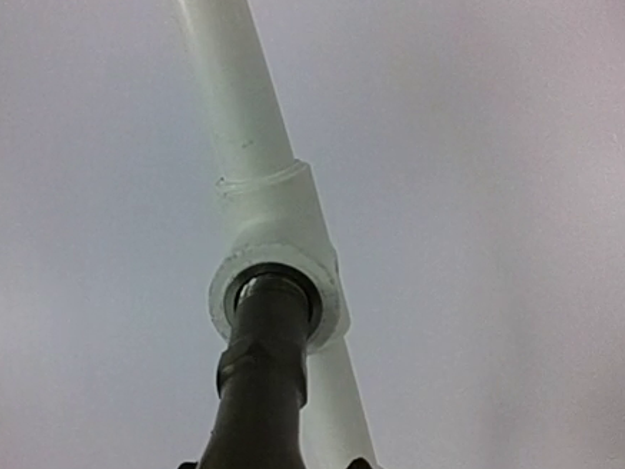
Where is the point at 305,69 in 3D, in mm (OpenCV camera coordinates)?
(-6, -179, 509)

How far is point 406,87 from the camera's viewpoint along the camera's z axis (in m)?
0.483

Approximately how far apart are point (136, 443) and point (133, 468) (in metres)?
0.031

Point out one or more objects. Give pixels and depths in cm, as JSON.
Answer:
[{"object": "black faucet", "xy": [263, 389], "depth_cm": 8.7}, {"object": "white socket", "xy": [279, 232], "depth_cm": 13.9}]

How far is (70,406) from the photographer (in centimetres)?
51.1

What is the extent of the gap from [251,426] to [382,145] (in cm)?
42.7

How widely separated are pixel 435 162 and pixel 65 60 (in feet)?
1.666

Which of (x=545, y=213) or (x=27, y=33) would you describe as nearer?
(x=545, y=213)

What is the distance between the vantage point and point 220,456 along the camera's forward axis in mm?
72

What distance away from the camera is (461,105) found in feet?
1.539

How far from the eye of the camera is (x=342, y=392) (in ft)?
0.538

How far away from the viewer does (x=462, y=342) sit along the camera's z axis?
436 millimetres

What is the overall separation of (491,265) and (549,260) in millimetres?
60

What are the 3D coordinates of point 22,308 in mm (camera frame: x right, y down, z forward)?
(-372, 96, 545)

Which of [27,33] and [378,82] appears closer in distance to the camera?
[378,82]

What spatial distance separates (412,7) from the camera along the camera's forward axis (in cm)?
49.4

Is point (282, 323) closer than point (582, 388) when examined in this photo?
Yes

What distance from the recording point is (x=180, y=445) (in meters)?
0.477
